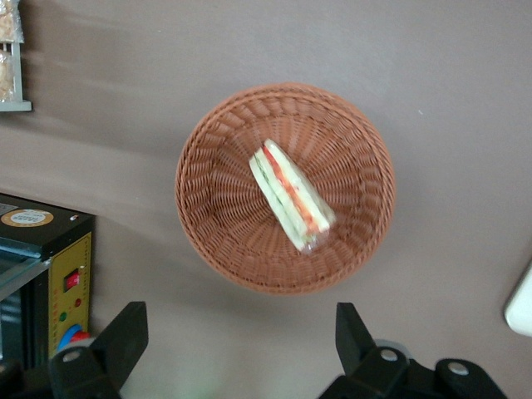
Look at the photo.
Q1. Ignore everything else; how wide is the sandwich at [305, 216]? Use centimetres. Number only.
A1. 5.6

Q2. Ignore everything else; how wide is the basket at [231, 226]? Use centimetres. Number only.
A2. 28.8

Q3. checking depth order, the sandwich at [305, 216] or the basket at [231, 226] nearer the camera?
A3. sandwich

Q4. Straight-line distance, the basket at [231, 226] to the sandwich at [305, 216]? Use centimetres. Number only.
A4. 15.9

